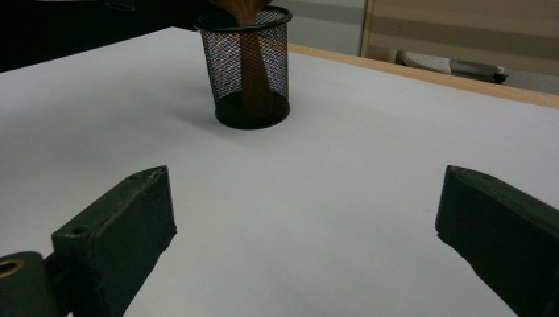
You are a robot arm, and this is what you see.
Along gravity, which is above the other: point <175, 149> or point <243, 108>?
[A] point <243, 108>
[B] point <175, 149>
[A]
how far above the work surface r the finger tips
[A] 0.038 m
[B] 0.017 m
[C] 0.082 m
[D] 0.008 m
[C]
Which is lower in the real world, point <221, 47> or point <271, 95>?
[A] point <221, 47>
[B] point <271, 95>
[B]
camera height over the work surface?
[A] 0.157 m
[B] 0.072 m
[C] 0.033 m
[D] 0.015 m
[A]
